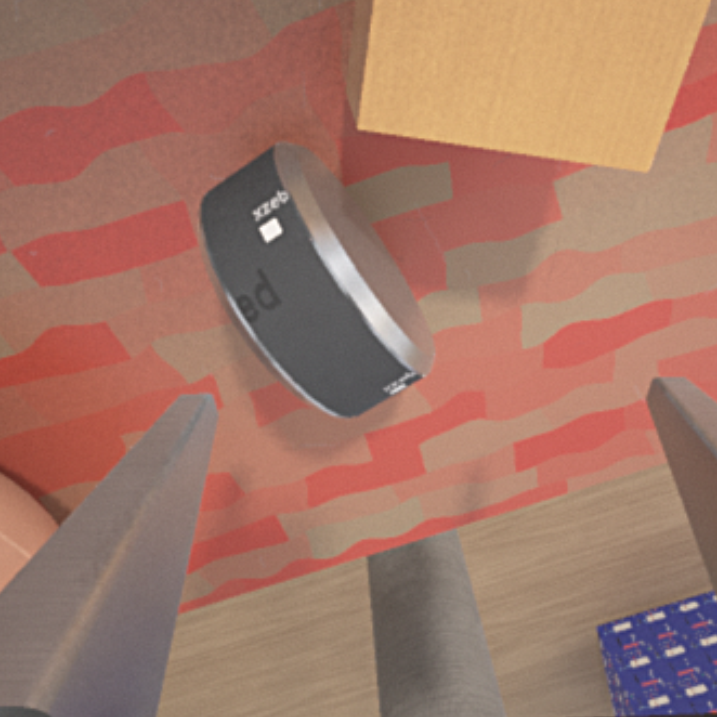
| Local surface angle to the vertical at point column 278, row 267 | 57 degrees |
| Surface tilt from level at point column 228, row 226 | 58 degrees |
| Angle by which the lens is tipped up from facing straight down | 33 degrees |
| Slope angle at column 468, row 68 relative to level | 0 degrees |
